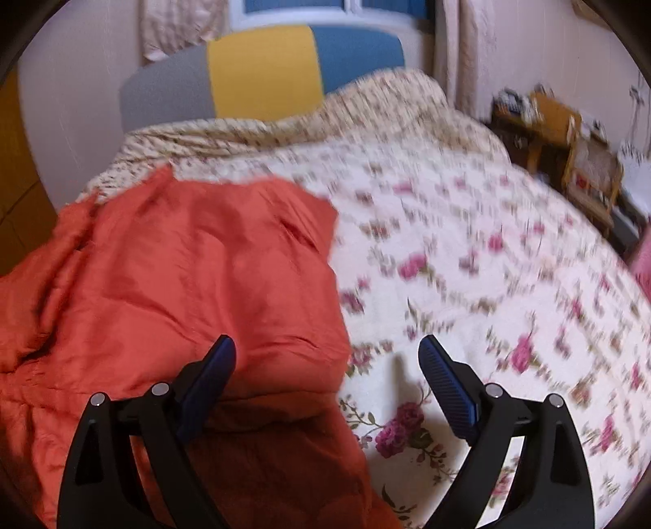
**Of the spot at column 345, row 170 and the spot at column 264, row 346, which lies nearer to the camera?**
The spot at column 264, row 346.

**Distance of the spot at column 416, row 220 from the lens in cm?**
Approximately 22 centimeters.

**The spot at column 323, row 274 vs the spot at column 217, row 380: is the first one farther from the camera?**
Yes.

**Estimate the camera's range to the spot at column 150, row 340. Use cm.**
Approximately 10 centimeters.

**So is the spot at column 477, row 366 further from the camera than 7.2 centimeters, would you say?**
Yes.

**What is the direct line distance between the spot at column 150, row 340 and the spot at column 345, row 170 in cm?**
Approximately 27 centimeters.

